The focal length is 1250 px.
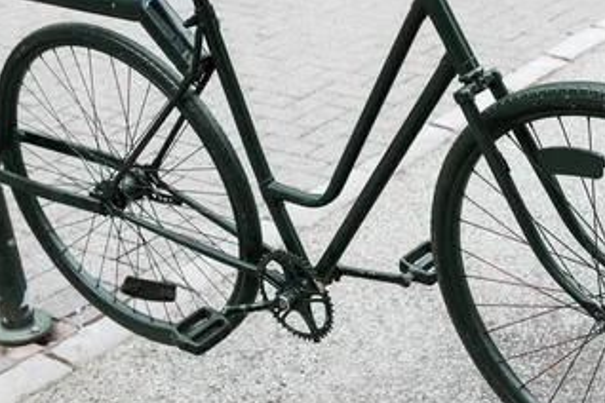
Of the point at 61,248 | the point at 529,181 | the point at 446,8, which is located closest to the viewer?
the point at 446,8

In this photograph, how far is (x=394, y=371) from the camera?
12.5 ft

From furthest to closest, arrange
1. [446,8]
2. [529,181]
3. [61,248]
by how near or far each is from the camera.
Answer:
1. [61,248]
2. [529,181]
3. [446,8]

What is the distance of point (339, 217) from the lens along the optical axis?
4.77 metres

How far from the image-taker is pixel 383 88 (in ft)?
10.3

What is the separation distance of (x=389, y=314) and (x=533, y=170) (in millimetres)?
1233

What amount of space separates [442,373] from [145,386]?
0.89 m

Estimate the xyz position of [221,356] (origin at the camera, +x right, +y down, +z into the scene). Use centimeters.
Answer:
(-25, 48, 392)

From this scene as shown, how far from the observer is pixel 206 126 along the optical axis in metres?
3.41

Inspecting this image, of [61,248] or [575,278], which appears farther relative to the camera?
[61,248]

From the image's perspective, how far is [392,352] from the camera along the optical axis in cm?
391

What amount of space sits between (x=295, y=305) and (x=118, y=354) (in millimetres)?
737

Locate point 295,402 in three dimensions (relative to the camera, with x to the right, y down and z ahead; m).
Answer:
(-0.02, 0.59, 3.67)

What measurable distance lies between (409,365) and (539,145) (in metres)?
1.11

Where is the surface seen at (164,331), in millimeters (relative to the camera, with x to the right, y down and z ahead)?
(-411, 388, 3761)

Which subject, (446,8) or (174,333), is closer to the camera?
(446,8)

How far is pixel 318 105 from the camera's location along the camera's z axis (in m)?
5.85

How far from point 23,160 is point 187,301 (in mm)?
705

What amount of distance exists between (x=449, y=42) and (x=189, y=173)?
173cm

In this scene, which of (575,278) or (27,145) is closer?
(575,278)

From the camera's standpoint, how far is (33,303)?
14.0 ft

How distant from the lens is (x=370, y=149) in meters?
5.39

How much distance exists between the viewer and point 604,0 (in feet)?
23.7
